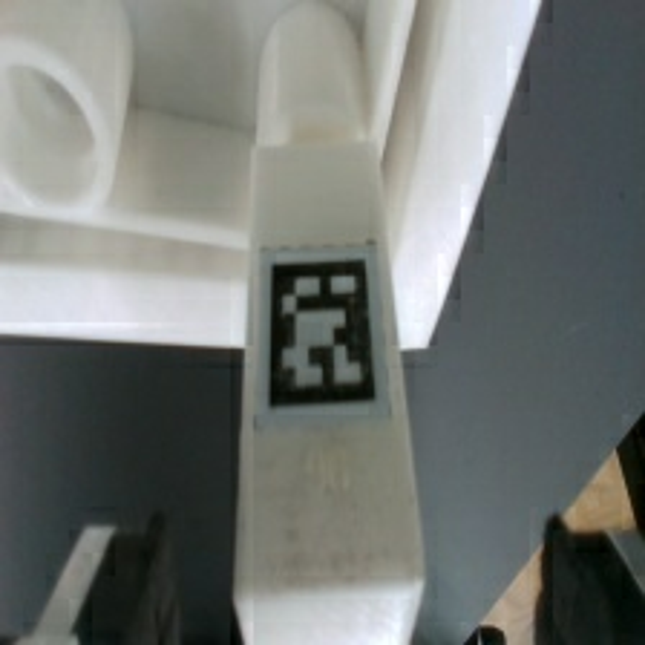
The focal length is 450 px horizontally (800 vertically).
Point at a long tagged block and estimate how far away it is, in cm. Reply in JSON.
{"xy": [329, 551], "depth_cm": 7.4}
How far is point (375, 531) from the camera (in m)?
0.075
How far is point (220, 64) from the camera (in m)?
0.136
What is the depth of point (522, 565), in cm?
35.5
